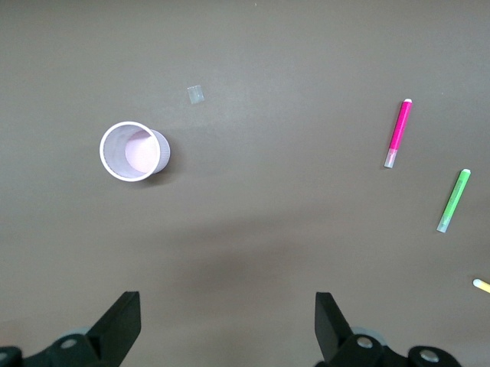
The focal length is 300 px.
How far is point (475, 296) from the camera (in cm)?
61.2
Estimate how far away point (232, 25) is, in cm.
51.8
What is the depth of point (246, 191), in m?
0.56
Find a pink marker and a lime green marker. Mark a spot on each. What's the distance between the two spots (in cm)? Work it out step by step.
Pink marker: pixel (403, 115), depth ~ 54.7 cm
Lime green marker: pixel (465, 173), depth ~ 57.3 cm
Difference across the image ~ 17.2 cm
Depth difference = 57.3 - 54.7 = 2.6 cm
Distance = sqrt(difference across the image**2 + depth difference**2) = sqrt(17.2**2 + 2.6**2) = 17.4 cm
